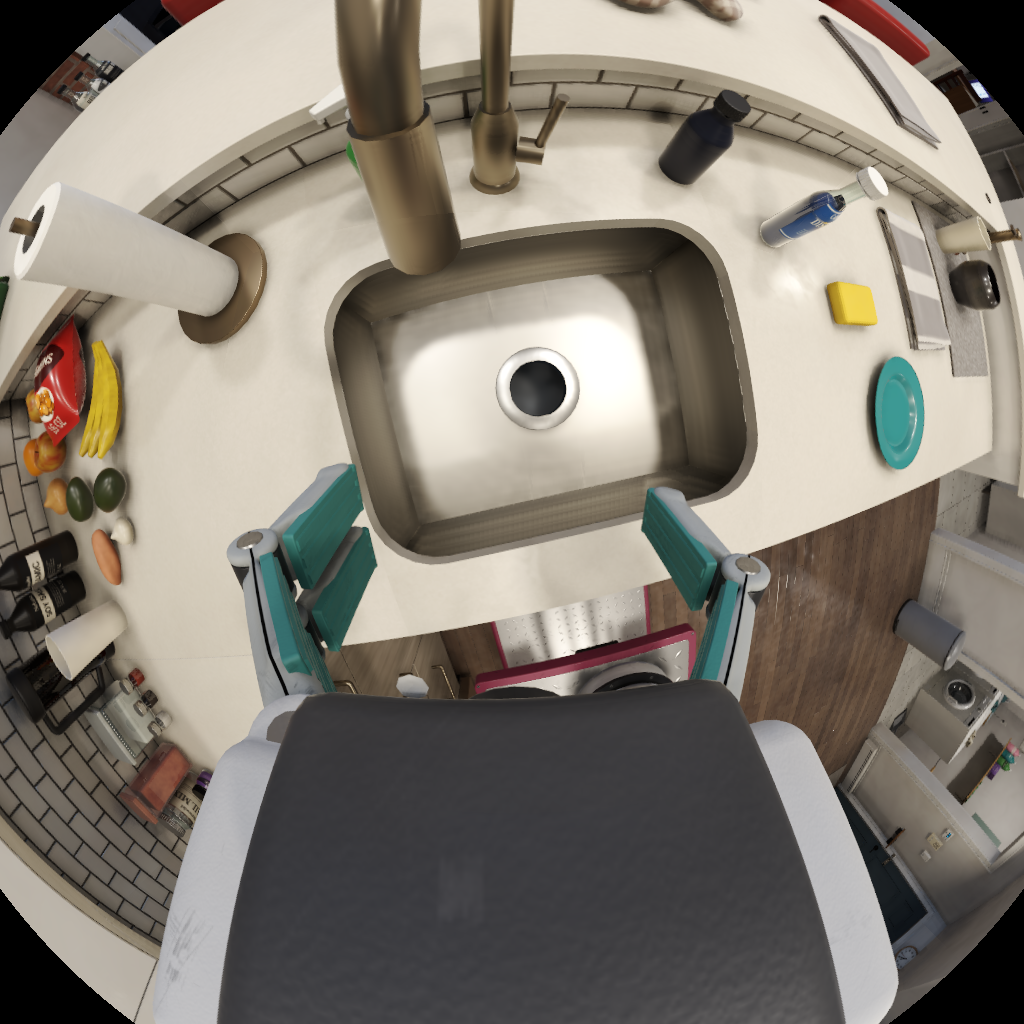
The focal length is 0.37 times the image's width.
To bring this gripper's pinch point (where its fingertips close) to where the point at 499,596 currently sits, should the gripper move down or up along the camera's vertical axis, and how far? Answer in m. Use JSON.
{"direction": "down", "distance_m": 0.095}

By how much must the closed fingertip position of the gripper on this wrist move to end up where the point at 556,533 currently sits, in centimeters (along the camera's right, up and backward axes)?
(5.4, -2.2, -31.3)

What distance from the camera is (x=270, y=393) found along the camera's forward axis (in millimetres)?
368

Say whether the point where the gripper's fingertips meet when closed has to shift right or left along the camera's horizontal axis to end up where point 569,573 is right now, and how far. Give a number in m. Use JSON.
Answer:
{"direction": "right", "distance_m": 0.069}

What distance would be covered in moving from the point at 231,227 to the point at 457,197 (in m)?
0.306

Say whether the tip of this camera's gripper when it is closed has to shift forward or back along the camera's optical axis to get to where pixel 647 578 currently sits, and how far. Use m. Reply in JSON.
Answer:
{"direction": "forward", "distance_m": 0.311}

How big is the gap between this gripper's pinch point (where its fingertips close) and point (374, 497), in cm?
35.3

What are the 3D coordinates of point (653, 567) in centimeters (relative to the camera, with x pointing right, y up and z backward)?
(17.2, -6.7, -44.0)

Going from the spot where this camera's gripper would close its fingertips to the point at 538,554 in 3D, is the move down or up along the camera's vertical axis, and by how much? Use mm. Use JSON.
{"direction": "down", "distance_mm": 44}

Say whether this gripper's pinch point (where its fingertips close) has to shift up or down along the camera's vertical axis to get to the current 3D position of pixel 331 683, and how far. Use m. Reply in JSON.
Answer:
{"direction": "down", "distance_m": 0.041}

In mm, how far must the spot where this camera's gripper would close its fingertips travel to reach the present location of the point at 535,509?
435

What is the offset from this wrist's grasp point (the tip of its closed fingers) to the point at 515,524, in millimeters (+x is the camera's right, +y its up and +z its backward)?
(7, -13, -383)

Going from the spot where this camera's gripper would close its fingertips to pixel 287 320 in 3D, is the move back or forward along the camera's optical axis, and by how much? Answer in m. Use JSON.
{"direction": "forward", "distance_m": 0.215}

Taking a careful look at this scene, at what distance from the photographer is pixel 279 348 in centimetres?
35.6

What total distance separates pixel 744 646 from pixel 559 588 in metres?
0.374

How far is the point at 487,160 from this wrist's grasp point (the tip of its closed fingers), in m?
0.372

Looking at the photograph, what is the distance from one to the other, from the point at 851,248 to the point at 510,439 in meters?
0.678

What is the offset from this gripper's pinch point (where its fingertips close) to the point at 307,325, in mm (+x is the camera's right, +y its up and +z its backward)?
(-227, 212, -219)

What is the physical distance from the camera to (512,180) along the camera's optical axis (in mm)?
310

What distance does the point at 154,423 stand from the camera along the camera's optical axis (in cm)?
36.2
